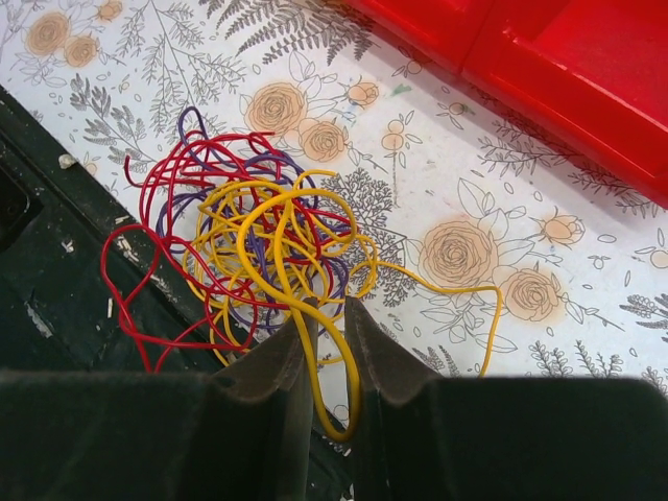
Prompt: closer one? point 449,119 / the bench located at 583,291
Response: The bench located at 583,291 is the nearer one.

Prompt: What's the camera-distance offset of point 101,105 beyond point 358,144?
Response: by 4.7 centimetres

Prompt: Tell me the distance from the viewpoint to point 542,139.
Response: Somewhere near 22.6 centimetres.

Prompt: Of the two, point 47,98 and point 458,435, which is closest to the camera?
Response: Closer: point 458,435

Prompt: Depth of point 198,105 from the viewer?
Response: Somewhere near 27.8 centimetres.

